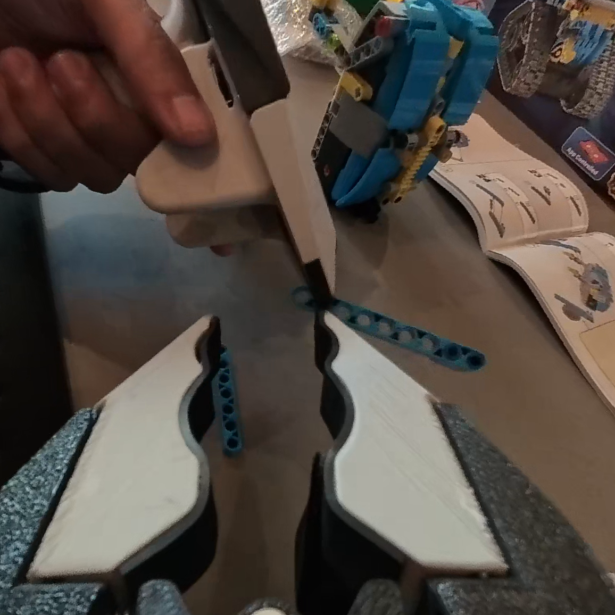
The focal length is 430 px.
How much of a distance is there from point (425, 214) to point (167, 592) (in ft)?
1.103

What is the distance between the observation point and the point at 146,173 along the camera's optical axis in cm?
15.3

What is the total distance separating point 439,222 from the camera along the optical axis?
1.158 feet

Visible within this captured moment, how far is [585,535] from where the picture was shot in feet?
0.711

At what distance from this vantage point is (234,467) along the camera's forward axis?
0.587 ft

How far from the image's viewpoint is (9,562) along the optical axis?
5.5cm

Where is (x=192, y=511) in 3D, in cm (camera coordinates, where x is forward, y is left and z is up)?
(6.5, 1.9, -3.4)

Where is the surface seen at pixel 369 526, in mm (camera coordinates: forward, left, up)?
(65, -9, -35)

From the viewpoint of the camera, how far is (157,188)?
15.2 centimetres

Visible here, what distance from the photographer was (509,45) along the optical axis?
51.5 cm

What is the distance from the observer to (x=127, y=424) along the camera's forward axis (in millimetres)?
83

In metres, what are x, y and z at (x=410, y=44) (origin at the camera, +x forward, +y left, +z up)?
(0.234, -0.048, 0.125)

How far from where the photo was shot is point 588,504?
229 mm
